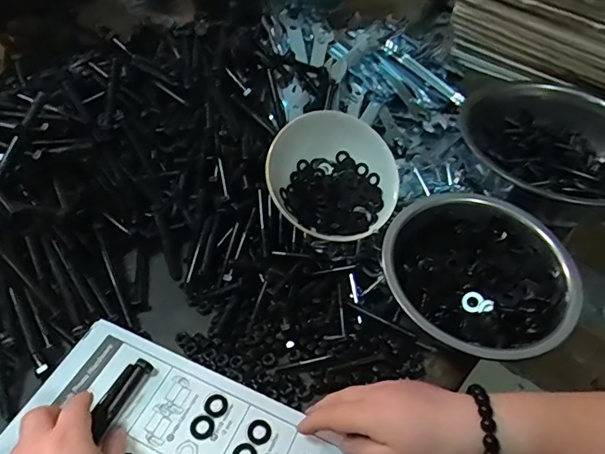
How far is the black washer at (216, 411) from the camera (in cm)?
40.5
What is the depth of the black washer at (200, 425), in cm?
39.2
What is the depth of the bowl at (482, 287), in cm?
45.4
